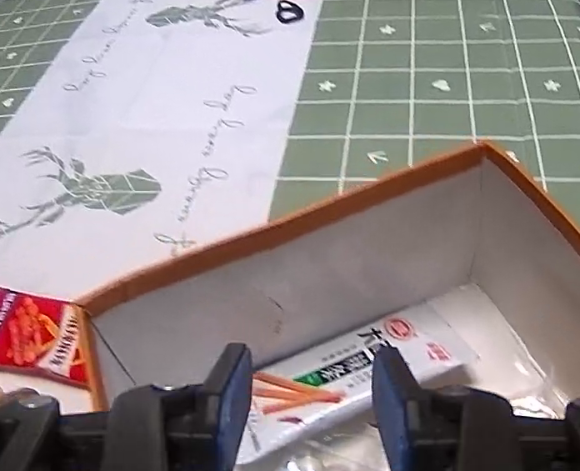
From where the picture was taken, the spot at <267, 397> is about 325 millimetres away.
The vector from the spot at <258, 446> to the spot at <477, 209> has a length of 169 millimetres.
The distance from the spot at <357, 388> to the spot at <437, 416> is 215 millimetres.
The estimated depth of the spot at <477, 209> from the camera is 327 millimetres.
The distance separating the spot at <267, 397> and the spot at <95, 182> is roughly 260 millimetres.
